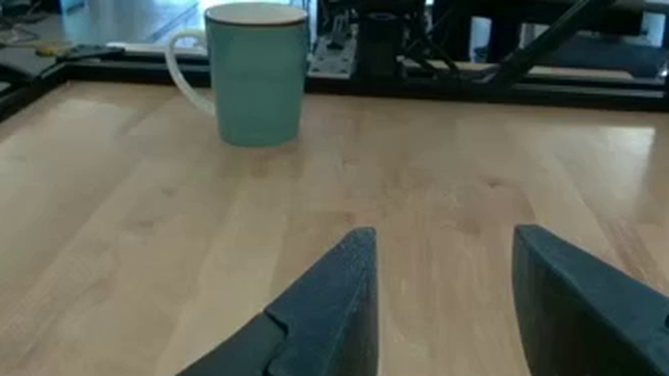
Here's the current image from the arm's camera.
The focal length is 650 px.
In this photo, of the point at (269, 16) and the point at (512, 4), the one closer to the camera is the point at (269, 16).
The point at (166, 213) sits deeper in the scene than the point at (247, 367), by four hundred twenty-two millimetres.
A straight line from the point at (269, 16) to the point at (267, 164) would be one hundred thirty millimetres long.
Comparing how far the point at (267, 164) and the point at (170, 329) are from the camera, the nearer is the point at (170, 329).
Seen from the camera, the point at (427, 275) lies at a depth of four hundred twenty millimetres.
A string stretched from the point at (166, 213) to the point at (170, 329) would measure one hundred thirty-five millimetres.
